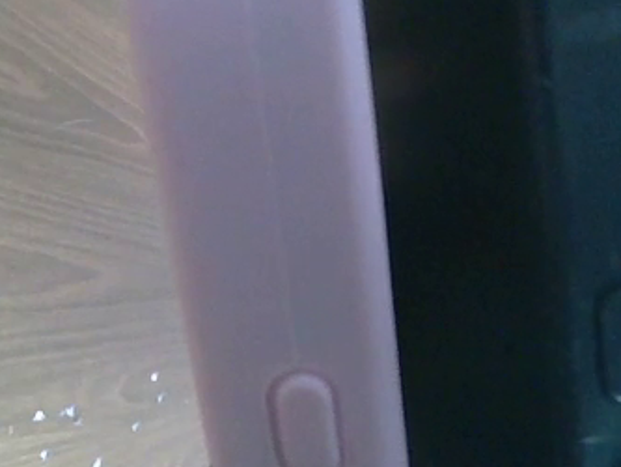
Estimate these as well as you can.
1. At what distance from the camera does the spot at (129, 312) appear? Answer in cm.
40.7cm.
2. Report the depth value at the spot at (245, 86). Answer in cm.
4.6cm.
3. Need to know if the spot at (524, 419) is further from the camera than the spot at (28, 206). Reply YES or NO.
NO.
